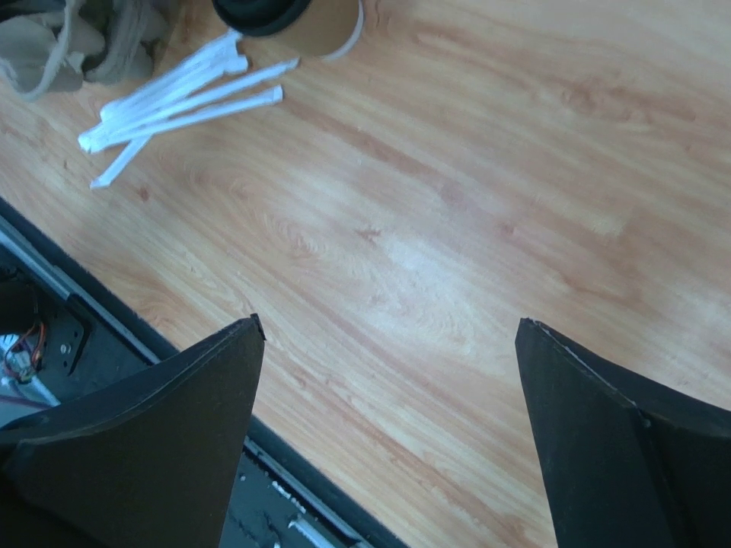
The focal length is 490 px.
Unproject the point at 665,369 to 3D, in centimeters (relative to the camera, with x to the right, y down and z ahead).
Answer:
(19.5, 6.2, 30.8)

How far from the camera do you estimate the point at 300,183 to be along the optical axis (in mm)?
429

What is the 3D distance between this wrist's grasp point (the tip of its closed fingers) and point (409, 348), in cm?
24.6

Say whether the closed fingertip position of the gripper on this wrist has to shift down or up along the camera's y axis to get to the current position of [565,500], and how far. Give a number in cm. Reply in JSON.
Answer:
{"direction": "down", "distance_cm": 3.3}

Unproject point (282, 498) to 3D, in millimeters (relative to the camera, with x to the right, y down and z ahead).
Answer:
(-75, 204, 450)

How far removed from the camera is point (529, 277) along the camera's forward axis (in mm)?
345

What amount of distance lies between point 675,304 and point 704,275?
0.97 inches

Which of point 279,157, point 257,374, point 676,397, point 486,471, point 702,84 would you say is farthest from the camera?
point 279,157

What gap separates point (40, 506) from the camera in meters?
0.06

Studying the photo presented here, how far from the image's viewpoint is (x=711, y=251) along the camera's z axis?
294mm

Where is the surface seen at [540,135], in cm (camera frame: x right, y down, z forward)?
(12.3, -9.8, 33.8)

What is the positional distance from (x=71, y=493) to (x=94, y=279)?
0.56 metres

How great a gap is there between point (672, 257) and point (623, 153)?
0.07 m

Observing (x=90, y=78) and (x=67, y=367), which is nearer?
(x=90, y=78)

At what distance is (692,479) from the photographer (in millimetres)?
59

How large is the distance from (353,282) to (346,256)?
0.073 ft

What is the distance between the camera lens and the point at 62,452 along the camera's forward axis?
62 mm

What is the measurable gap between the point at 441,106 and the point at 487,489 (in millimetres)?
292

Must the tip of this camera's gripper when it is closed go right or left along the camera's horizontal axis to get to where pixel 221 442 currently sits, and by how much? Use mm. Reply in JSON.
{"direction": "left", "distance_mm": 40}

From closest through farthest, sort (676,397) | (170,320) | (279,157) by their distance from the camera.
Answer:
(676,397) → (279,157) → (170,320)

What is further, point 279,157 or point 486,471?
point 279,157

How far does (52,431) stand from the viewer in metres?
0.07

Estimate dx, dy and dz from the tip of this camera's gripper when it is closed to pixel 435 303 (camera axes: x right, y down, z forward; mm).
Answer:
(48, 6, 229)

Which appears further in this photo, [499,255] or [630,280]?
[499,255]

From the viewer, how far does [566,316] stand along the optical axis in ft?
1.10

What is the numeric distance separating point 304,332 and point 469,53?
262 millimetres

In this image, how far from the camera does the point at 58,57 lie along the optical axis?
1.307ft
